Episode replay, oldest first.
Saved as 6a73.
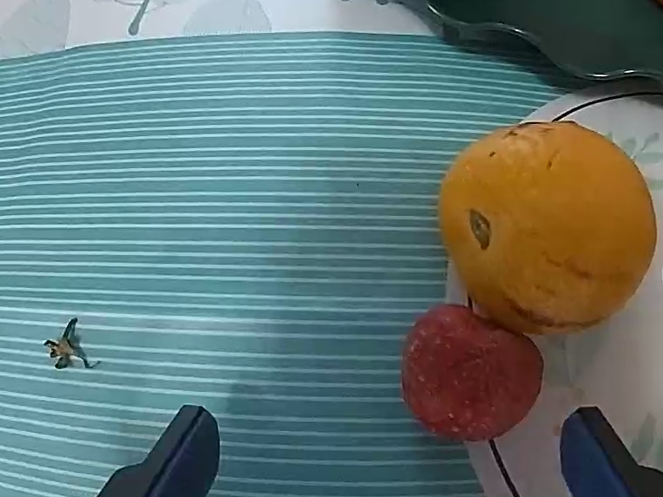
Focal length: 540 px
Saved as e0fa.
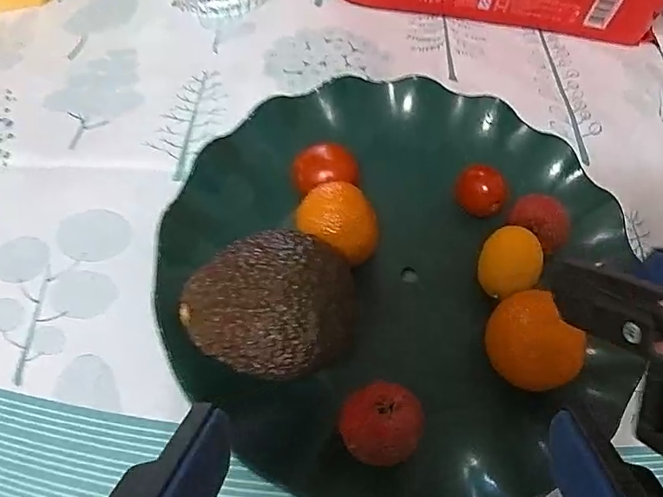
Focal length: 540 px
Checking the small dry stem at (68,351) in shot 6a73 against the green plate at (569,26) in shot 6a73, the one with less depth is the small dry stem.
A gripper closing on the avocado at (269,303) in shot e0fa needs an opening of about 7.2 centimetres.
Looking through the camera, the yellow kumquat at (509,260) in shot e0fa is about 24.1 centimetres away.
